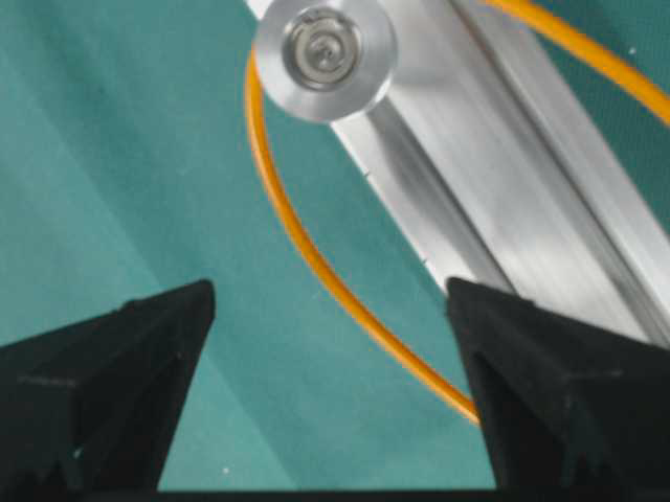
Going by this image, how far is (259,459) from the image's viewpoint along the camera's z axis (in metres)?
0.250

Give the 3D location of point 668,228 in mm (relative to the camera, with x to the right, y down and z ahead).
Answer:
(102, -10, 205)

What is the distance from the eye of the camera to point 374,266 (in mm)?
228

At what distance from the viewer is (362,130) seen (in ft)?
0.643

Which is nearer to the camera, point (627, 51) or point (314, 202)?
point (627, 51)

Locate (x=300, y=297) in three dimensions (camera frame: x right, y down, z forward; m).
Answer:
(-0.010, 0.013, 0.235)

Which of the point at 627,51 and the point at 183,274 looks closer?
the point at 627,51

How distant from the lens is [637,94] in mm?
144

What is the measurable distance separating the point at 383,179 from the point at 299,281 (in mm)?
55

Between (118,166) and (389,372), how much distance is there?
0.392 ft

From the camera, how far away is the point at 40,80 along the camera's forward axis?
0.240m

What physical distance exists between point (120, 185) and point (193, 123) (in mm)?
35

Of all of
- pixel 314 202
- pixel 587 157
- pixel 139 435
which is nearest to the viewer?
pixel 139 435

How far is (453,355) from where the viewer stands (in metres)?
0.228

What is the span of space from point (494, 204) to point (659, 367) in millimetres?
108

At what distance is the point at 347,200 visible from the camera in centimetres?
22.6

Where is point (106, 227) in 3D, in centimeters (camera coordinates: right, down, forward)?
(-8.1, -1.2, 24.6)

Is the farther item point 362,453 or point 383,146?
point 362,453

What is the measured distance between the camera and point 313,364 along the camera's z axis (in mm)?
239

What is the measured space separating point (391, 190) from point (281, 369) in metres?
0.082

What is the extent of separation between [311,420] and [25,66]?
0.162 m

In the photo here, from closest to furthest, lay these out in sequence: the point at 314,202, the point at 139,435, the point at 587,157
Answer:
the point at 139,435 < the point at 587,157 < the point at 314,202

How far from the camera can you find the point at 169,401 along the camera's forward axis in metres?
0.131
